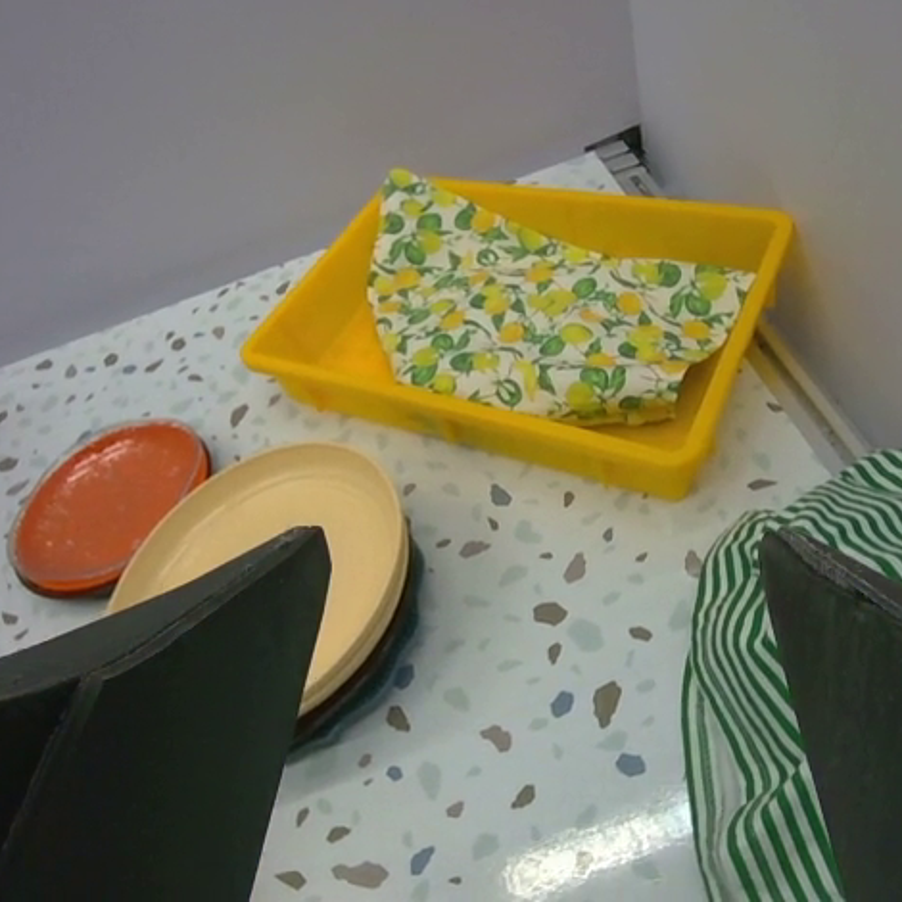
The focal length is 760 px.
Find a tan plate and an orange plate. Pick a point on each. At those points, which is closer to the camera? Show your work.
Tan plate: pixel (329, 488), depth ~ 49.7 cm
Orange plate: pixel (91, 513), depth ~ 57.1 cm
Compare the depths: 49.7 < 57.1
Closer: tan plate
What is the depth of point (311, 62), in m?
0.667
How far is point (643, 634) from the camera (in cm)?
44.7
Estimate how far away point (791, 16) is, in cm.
46.3
